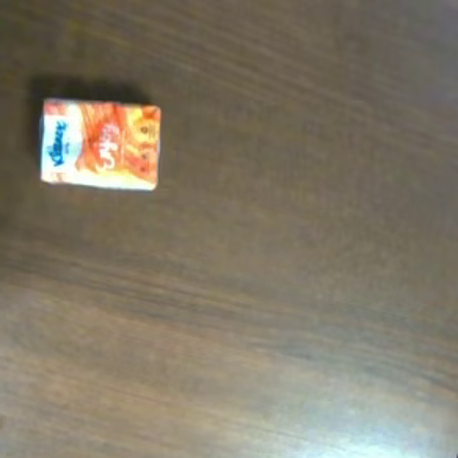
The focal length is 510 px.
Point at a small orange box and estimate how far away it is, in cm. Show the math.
Location: (101, 146)
Opposite edges: (42, 142), (159, 148)
Apparent size = sqrt((159 - 42)**2 + (148 - 142)**2) = 117 px
Real size ~ 7.5 cm
Distance from the camera = focal length * real size / apparent size = 510 * 7.5 / 117 = 32.7 cm
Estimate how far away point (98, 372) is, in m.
0.374
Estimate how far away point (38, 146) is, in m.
0.349
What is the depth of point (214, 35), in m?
0.349
